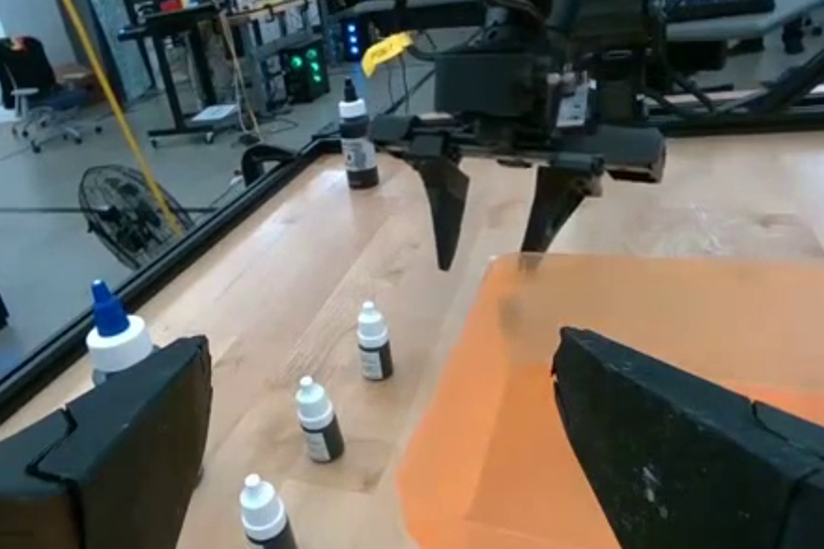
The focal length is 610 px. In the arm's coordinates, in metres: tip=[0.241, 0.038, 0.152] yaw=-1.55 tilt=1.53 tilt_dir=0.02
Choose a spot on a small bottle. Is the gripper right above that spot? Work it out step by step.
Small bottle: pixel (314, 409)
Where the gripper would land: below the image
Offset right in the image ≈ -0.033 m
Offset up in the image ≈ 0.152 m
Image right, in the arm's axes = (cos(yaw), sin(yaw)) = (cos(-1.55), sin(-1.55)) = (0.021, -1.000)
Image up, in the arm's axes = (-sin(yaw), cos(yaw)) = (1.000, 0.021)
Move = offset right × image right + offset up × image up = -0.033 × (0.021, -1.000) + 0.152 × (1.000, 0.021) = (0.151, 0.036) m
Goal = tip + move = (0.241, 0.038) + (0.151, 0.036) = (0.392, 0.074) m
Distance to move = √(0.151² + 0.036²) = 0.155 m
Lined up (within 0.02 m)? 0.155 ≥ 0.02, so no
